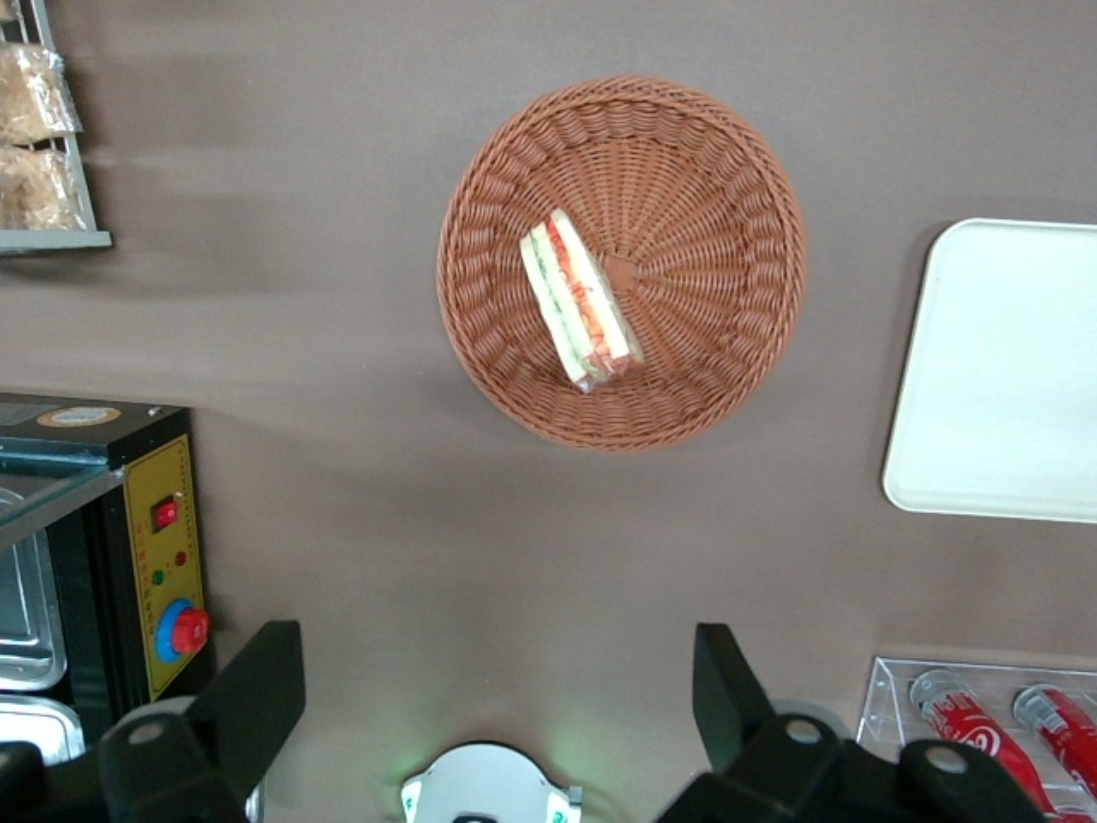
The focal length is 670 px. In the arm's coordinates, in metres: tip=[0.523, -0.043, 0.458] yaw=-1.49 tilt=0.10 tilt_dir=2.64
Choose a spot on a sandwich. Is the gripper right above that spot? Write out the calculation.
Sandwich: at (578, 304)
Going straight down, the gripper lands at: (563, 353)
Offset right in the image ≈ 0.015 m
Offset up in the image ≈ 0.052 m
Image right, in the arm's axes = (cos(yaw), sin(yaw)) = (cos(-1.49), sin(-1.49)) = (0.081, -0.997)
Image up, in the arm's axes = (-sin(yaw), cos(yaw)) = (0.997, 0.081)
Move = offset right * image right + offset up * image up = 0.015 * (0.081, -0.997) + 0.052 * (0.997, 0.081) = (0.053, -0.011) m
New position = tip + move = (0.523, -0.043) + (0.053, -0.011) = (0.576, -0.054) m
Distance to move = sqrt(0.053^2 + (-0.011)^2) = 0.054 m
Lined up (within 0.02 m)? 0.054 >= 0.02, so no
